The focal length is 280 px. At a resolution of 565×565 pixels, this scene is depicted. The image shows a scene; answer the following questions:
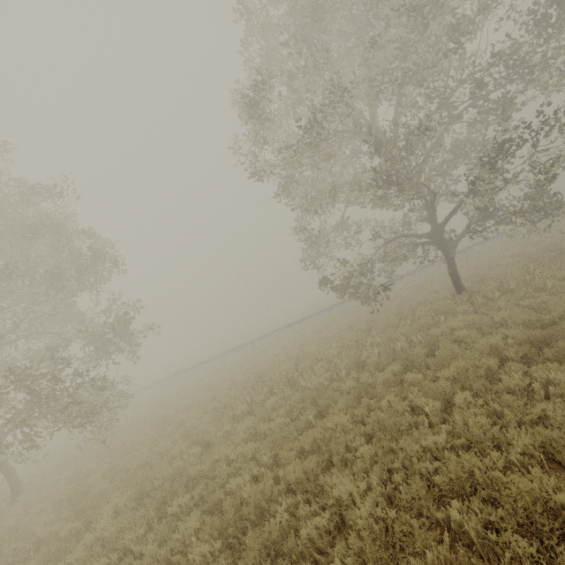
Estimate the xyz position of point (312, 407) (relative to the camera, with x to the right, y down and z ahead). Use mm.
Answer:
(943, 3869, 8750)

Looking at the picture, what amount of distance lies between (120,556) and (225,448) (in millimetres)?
2991

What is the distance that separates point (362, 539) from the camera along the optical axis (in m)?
4.04

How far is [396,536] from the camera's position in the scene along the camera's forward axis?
3.89 metres

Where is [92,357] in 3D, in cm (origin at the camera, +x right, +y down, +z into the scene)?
(-921, 366, 1368)

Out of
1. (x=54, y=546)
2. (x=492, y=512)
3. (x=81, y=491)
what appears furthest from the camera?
(x=81, y=491)

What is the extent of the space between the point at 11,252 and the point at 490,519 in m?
18.2

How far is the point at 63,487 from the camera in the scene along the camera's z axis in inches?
450

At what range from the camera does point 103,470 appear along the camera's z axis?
11180 millimetres

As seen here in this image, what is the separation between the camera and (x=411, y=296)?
18.3 meters

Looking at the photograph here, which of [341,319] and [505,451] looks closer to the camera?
[505,451]

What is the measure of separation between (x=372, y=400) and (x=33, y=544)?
9848 millimetres

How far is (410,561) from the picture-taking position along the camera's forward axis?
11.5 ft

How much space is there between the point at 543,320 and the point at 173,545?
10.6 meters

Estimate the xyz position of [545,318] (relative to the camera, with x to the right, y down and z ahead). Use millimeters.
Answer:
(7481, 1018, 8047)

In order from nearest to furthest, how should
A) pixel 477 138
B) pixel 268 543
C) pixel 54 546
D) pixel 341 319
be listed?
1. pixel 268 543
2. pixel 54 546
3. pixel 477 138
4. pixel 341 319

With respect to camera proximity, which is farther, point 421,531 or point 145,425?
point 145,425

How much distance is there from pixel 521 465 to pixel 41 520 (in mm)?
12513

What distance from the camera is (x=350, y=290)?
14.0 meters

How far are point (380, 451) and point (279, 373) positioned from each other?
773 cm

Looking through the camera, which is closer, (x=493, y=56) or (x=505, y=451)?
(x=505, y=451)

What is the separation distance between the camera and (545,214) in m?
12.8

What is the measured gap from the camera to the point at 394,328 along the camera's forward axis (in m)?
12.7
